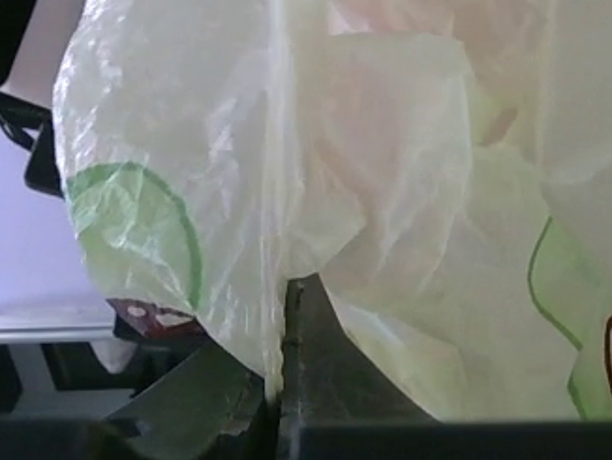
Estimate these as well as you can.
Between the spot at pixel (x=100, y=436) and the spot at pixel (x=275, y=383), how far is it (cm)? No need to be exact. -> about 6 centimetres
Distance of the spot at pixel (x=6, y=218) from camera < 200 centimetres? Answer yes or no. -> yes
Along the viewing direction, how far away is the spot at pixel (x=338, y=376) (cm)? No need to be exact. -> about 9 centimetres
